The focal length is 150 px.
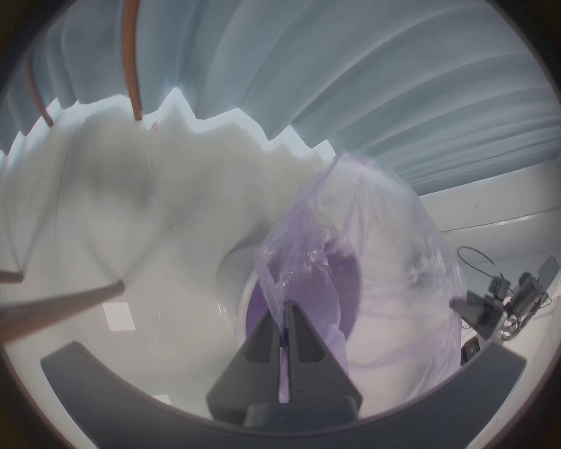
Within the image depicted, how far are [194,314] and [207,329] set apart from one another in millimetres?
50

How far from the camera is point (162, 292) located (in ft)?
0.85

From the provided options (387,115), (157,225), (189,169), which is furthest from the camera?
(387,115)

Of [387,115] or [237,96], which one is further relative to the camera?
[387,115]

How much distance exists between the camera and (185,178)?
32.2 centimetres

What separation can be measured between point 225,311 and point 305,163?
554 millimetres

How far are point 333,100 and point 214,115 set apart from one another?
351 millimetres

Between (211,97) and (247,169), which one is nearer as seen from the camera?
(211,97)

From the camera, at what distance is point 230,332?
12.73 inches

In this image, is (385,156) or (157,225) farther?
(385,156)

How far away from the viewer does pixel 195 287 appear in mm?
303

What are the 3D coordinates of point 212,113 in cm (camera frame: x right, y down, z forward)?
(-18.7, -30.5, 33.9)

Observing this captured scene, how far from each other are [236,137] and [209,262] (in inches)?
14.23

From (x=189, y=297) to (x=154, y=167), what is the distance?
314 millimetres

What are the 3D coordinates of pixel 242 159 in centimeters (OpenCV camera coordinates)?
(-11.1, -18.9, 41.3)

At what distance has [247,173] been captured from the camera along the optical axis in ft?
1.37

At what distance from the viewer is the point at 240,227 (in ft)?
1.27

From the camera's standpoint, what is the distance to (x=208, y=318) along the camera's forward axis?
0.995 feet

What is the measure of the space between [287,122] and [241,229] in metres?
0.33

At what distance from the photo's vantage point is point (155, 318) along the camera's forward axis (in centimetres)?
23.6

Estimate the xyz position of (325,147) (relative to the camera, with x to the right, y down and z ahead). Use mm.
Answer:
(211, -360, 648)

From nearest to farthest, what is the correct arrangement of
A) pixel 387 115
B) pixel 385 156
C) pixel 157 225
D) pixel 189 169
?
pixel 157 225
pixel 189 169
pixel 387 115
pixel 385 156

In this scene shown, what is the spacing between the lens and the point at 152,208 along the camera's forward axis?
10.70 inches
